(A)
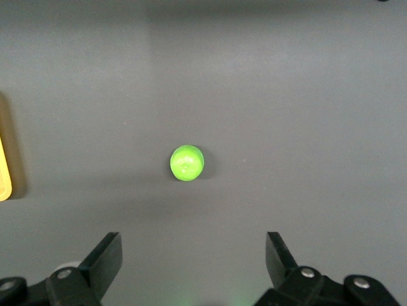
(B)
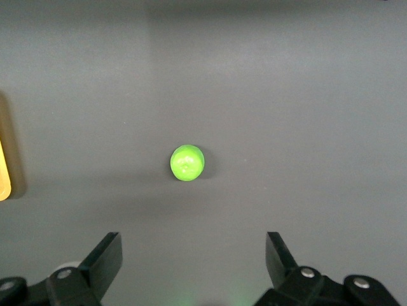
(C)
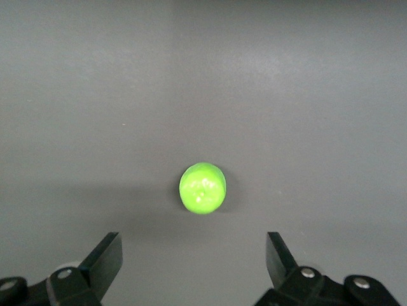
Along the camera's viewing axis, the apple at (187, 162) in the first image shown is 527 mm out.
